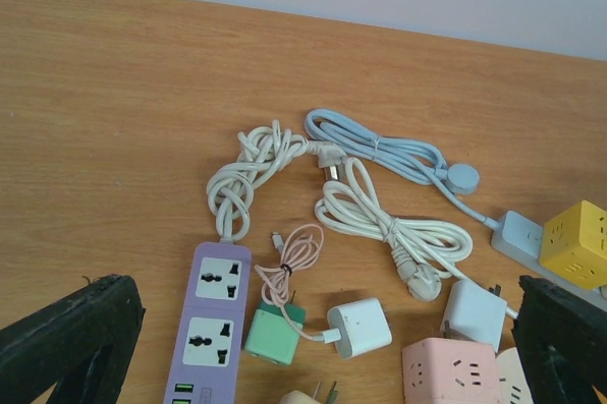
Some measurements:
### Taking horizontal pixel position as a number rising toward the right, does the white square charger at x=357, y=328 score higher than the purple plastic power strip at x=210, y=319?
yes

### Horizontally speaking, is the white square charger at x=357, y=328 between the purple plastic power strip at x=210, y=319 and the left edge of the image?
no

